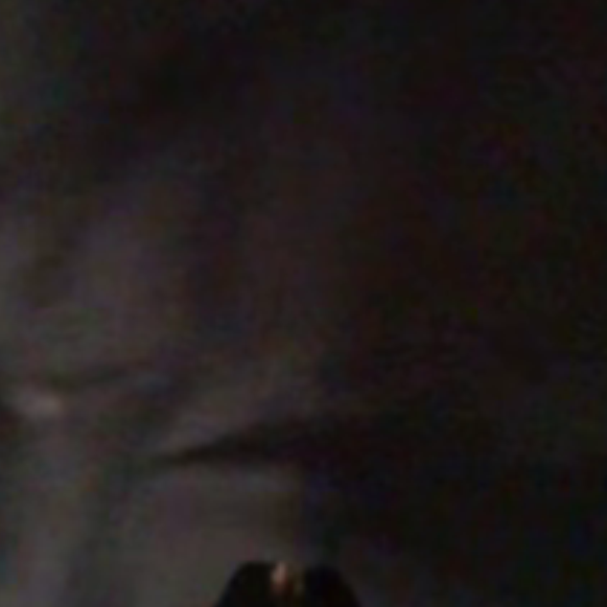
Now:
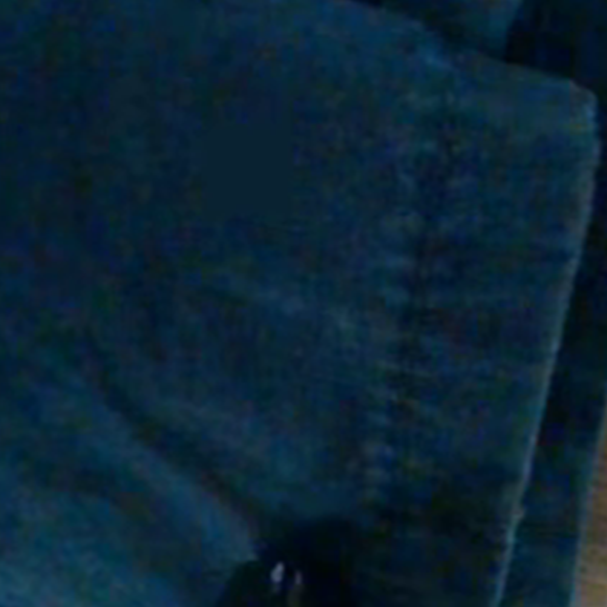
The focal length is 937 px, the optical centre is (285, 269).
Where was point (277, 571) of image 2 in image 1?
on the gripper
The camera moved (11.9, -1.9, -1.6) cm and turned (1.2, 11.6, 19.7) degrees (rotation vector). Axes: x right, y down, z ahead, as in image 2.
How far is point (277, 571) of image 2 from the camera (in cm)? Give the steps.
Same point in image 1: it moves with the camera, so can't triangulate
Estimated depth ≈ 8.9 cm
